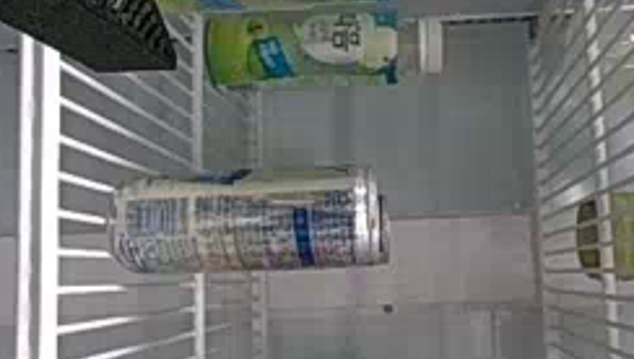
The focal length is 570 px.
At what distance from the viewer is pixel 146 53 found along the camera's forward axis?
0.17 meters

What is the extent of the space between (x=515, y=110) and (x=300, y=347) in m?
0.32

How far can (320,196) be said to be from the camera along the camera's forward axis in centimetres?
28.3

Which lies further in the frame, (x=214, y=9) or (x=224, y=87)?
(x=224, y=87)

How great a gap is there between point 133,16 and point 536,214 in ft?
1.47

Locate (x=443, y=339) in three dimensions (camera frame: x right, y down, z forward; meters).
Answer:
(0.124, 0.158, 0.537)

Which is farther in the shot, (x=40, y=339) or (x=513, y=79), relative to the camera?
(x=513, y=79)

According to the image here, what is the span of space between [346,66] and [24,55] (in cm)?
22.6

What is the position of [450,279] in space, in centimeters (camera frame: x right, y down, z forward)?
(13.0, 9.7, 53.2)

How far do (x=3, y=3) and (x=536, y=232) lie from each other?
0.48 m

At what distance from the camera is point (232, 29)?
431 millimetres

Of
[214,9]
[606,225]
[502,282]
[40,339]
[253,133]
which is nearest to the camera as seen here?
[40,339]

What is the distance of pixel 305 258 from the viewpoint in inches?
11.31

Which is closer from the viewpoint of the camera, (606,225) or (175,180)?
(175,180)

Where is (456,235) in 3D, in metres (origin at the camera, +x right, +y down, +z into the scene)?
(0.136, 0.055, 0.538)

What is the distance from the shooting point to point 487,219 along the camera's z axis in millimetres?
535

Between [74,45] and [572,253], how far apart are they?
17.27 inches

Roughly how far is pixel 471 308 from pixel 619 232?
203 mm

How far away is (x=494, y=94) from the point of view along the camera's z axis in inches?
22.13

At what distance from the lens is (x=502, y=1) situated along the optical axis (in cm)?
51.0

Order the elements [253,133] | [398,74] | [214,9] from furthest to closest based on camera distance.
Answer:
[253,133], [398,74], [214,9]

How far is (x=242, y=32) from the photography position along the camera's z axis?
0.43 meters

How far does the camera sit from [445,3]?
1.697 feet
